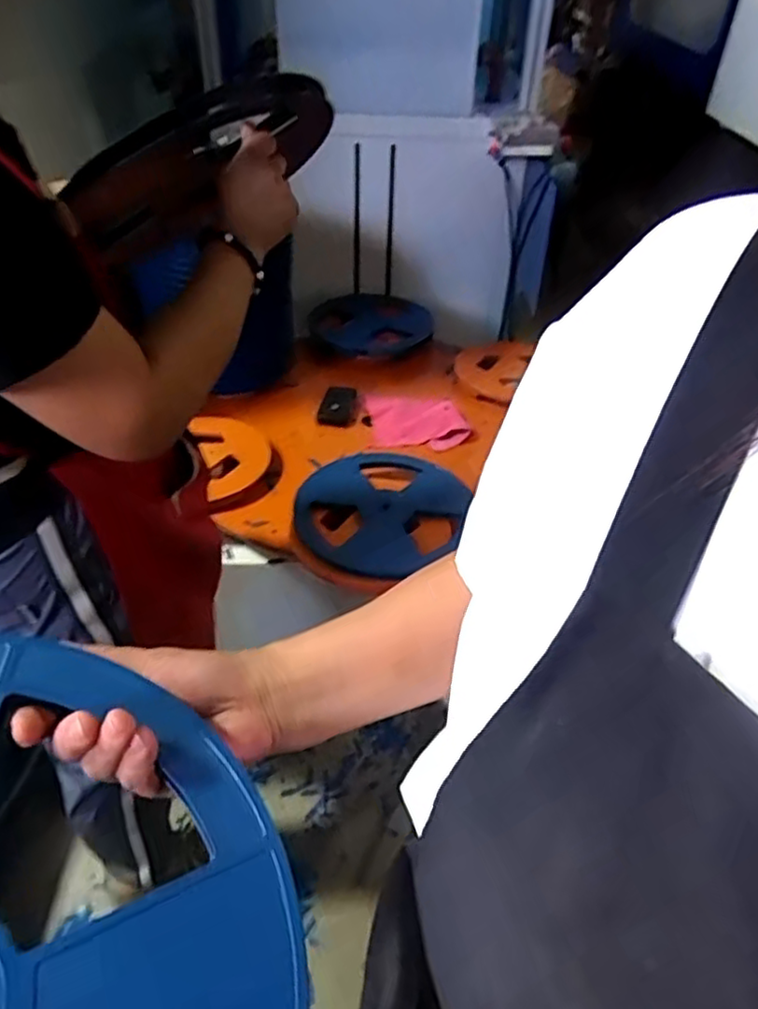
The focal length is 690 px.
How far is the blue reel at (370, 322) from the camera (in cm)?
174.4
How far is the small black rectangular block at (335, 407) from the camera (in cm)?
149.7
